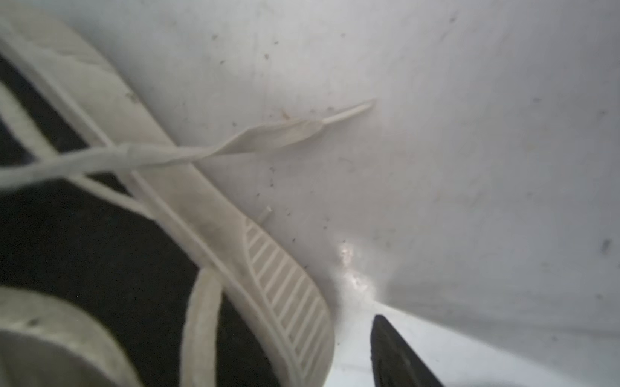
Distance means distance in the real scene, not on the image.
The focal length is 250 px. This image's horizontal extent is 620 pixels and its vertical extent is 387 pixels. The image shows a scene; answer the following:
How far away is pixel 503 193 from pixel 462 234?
0.017 meters

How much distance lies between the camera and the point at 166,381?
2.55 inches

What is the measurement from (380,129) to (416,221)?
33 mm

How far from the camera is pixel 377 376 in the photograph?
91 millimetres

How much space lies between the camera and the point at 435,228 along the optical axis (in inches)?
3.67

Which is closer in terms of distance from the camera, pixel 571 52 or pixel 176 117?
pixel 571 52

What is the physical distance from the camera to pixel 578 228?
0.269 ft

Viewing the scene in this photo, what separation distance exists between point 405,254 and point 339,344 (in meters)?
0.052

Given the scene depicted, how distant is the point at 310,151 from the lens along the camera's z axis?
3.79 inches

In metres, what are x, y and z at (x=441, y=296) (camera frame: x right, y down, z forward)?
(0.048, 0.035, 0.099)

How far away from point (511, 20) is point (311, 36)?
0.055m

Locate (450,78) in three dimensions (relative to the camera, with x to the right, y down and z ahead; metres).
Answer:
(0.041, -0.032, 0.079)

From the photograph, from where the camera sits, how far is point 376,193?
9.5cm

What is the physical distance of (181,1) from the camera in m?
0.091

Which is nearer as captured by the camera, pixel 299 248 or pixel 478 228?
pixel 478 228

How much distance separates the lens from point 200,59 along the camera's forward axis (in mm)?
96

